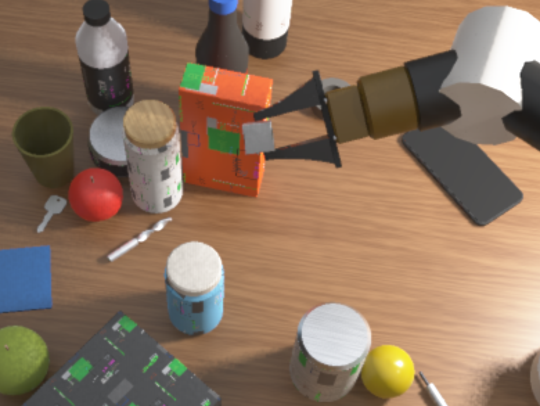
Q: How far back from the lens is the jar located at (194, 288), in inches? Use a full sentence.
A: The jar located at (194, 288) sits 35.6 in from the camera.
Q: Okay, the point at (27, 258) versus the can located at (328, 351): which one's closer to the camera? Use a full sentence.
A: Of the point at (27, 258) and the can located at (328, 351), the shallower in depth is the can located at (328, 351).
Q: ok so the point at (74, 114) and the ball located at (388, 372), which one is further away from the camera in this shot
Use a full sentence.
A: Between the point at (74, 114) and the ball located at (388, 372), the one lying at greater depth is the point at (74, 114).
